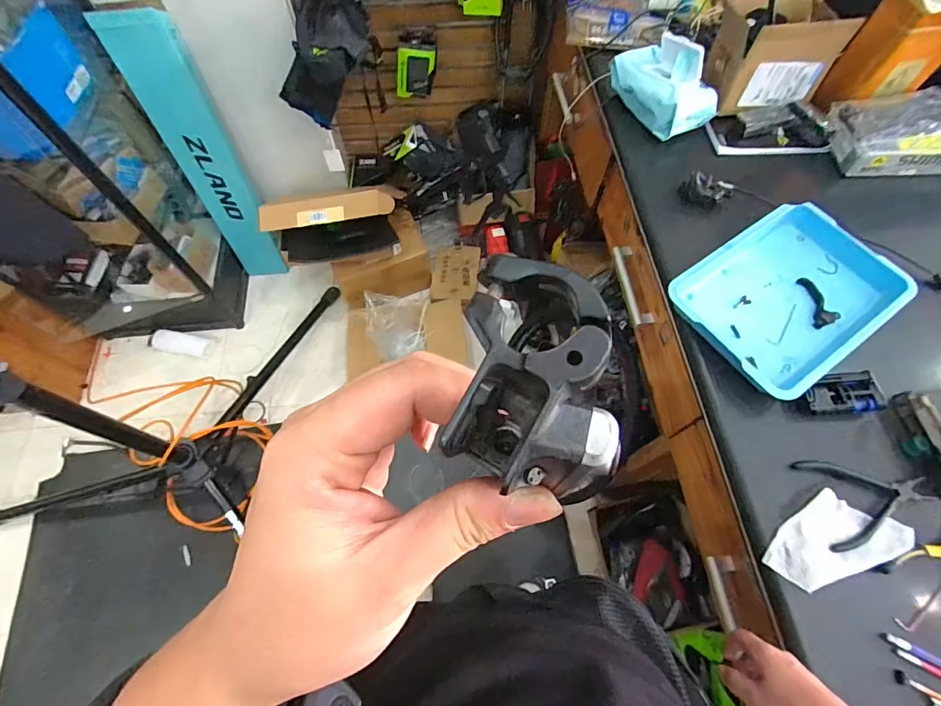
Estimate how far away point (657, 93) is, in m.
0.761
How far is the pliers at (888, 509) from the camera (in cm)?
56.3
